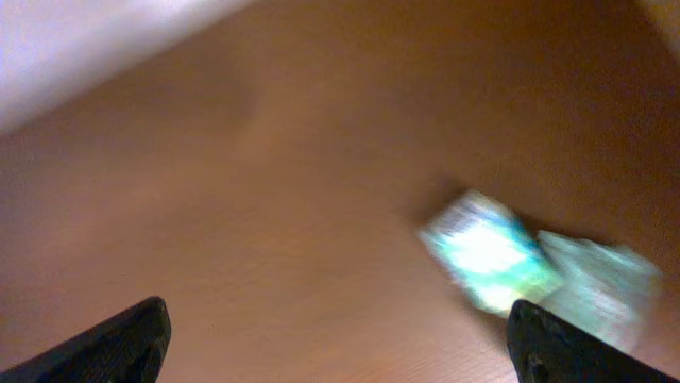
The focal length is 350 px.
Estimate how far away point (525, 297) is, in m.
0.277
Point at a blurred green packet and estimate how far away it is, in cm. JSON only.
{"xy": [490, 250], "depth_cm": 28.7}
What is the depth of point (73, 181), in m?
0.329
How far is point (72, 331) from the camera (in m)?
0.310
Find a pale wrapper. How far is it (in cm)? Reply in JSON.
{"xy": [606, 279], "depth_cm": 27.2}
